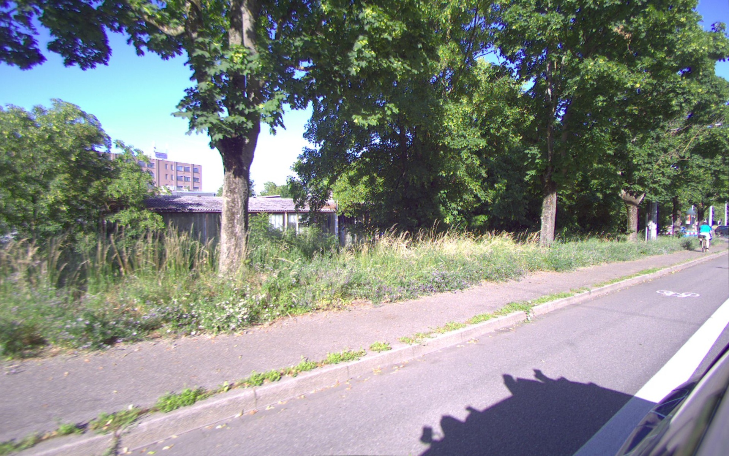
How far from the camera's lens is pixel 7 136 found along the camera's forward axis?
19.4 m

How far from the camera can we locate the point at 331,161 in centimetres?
1303

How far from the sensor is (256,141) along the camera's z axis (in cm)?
602

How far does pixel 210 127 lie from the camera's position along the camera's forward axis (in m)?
5.53

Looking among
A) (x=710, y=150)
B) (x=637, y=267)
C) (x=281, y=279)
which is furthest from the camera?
(x=710, y=150)

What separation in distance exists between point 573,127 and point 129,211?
23340mm

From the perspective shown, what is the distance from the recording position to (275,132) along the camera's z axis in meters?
5.71

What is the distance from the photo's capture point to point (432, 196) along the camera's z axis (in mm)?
14723

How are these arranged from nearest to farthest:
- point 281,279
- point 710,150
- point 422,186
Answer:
point 281,279, point 422,186, point 710,150

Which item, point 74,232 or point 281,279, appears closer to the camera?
point 281,279

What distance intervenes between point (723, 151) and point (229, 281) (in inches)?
957

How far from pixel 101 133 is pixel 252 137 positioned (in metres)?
24.4

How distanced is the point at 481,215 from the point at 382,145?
10744mm

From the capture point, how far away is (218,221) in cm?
2697

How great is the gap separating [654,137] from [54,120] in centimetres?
3301

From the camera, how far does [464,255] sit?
982 cm

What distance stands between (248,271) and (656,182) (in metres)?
24.2

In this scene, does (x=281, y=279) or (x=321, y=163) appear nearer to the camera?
(x=281, y=279)

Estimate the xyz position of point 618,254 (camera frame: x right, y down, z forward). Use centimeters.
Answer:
(1023, 117, 1488)

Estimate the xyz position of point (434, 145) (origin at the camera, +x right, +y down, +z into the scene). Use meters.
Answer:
(3.42, -3.42, 17.18)

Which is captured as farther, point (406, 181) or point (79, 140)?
point (79, 140)

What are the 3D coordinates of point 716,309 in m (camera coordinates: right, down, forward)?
(6.47, 1.51, 6.84)

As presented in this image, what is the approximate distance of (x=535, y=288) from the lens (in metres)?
8.07
